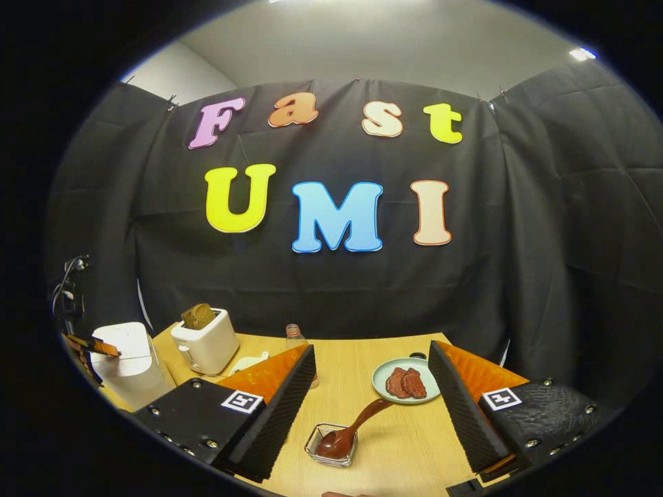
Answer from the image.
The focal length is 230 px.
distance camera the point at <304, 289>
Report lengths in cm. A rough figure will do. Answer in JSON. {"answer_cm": 85}
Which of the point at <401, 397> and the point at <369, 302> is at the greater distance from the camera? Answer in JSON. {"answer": "point at <369, 302>"}
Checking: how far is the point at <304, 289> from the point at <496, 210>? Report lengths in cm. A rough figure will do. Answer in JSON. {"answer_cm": 92}
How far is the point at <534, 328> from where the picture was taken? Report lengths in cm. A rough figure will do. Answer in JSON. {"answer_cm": 54}
